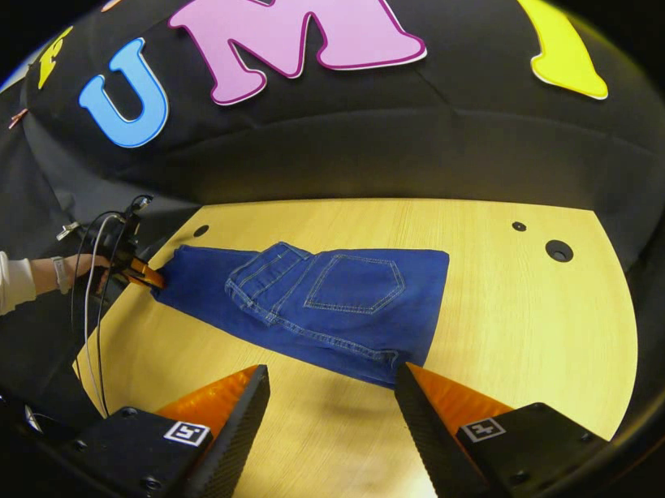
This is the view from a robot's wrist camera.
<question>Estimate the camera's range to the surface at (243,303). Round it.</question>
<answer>15 inches</answer>
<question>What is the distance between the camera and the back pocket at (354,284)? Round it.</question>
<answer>14 inches</answer>
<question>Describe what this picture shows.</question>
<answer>A folded pair of blue jeans lies on a light wooden table in front of a black backdrop with colourful letters, while a hand at the left holds a gripper device at one end of the jeans.</answer>
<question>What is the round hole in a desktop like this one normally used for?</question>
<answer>Passing cables through</answer>
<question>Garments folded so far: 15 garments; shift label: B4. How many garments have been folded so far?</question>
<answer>15 garments</answer>
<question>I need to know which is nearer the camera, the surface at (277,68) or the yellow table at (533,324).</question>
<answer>the yellow table at (533,324)</answer>
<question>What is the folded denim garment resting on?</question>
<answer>The folded denim garment is on the light wooden table.</answer>
